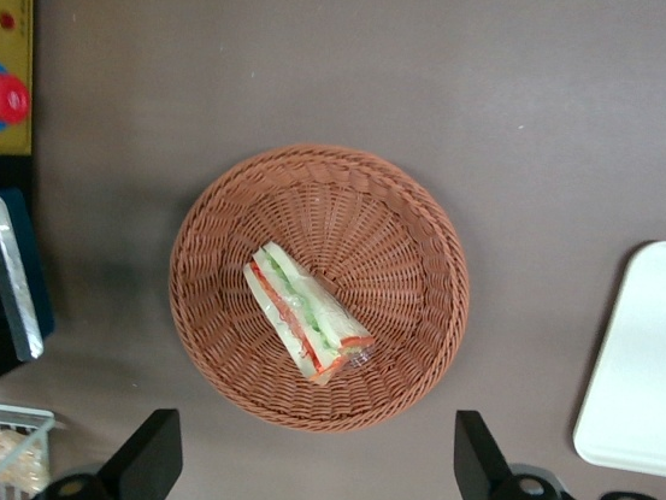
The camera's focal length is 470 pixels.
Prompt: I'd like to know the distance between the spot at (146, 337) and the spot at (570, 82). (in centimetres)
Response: Approx. 52.2 cm

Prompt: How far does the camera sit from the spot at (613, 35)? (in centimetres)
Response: Approx. 42.4 cm

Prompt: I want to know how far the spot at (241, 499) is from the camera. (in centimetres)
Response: Approx. 58.2 cm

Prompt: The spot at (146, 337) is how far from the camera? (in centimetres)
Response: Approx. 54.3 cm

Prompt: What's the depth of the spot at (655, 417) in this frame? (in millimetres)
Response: Approx. 498 mm

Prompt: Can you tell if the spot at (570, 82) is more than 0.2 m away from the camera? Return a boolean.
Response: True

